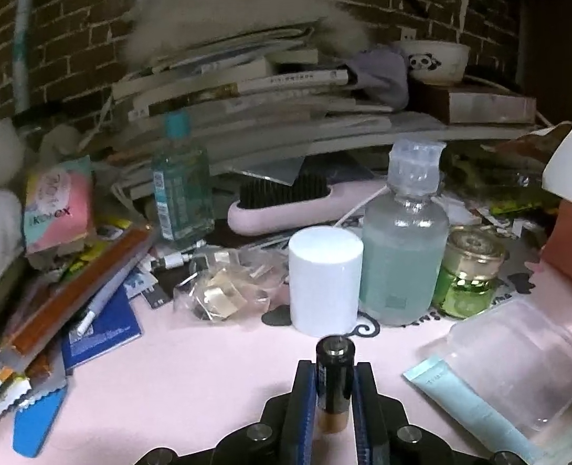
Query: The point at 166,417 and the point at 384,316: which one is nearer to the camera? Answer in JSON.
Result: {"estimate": "point at 166,417"}
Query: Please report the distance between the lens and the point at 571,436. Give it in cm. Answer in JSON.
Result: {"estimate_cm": 9.0}
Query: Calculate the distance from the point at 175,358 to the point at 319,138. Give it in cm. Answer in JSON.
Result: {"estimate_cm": 23.9}
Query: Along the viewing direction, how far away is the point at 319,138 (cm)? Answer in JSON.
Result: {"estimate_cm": 31.2}
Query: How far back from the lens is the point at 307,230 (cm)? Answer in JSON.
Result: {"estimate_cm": 17.9}
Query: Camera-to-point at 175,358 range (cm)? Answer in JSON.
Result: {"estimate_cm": 16.4}
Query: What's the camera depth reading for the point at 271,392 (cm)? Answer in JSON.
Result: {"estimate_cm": 14.3}
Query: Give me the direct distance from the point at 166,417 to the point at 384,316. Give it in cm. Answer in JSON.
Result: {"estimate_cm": 13.1}
